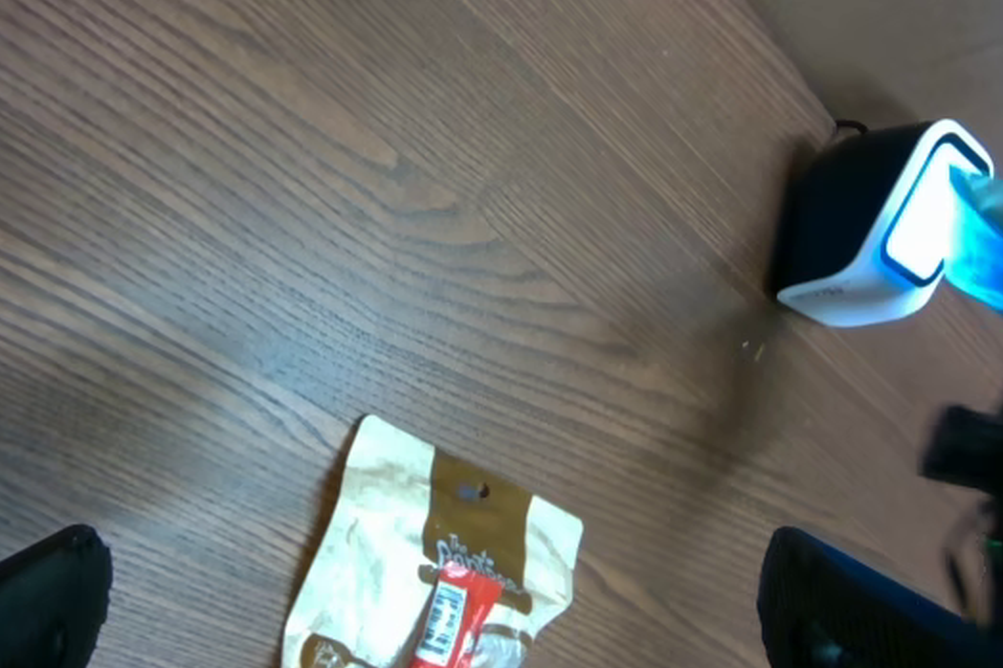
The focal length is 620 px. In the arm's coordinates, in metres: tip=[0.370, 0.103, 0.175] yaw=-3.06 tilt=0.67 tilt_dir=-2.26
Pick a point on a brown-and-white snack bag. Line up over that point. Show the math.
Brown-and-white snack bag: pixel (431, 512)
Going straight down, the gripper lands at: (209, 421)
Error right in the image ≈ 0.098 m
Error up in the image ≈ -0.045 m
Image right, in the arm's axes = (cos(yaw), sin(yaw)) = (cos(-3.06), sin(-3.06)) = (-0.997, -0.082)
Image up, in the arm's axes = (-sin(yaw), cos(yaw)) = (0.082, -0.997)
Move = error right · image right + error up · image up = 0.098 · (-0.997, -0.082) + (-0.045) · (0.082, -0.997) = (-0.101, 0.037) m
New position = tip + move = (0.370, 0.103) + (-0.101, 0.037) = (0.269, 0.140) m
Distance to move = √((-0.101)² + 0.037²) = 0.108 m
Lined up before the move (within 0.02 m)? 0.108 ≥ 0.02, so no
